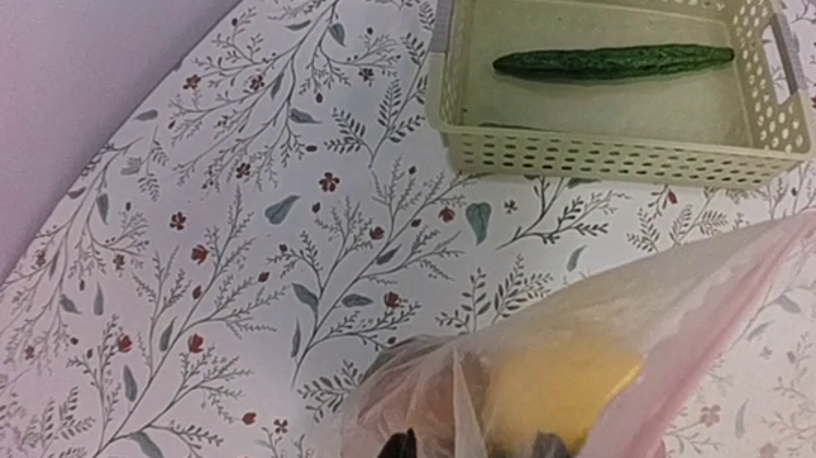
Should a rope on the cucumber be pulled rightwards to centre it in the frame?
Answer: no
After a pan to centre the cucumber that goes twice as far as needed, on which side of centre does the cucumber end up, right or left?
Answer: left
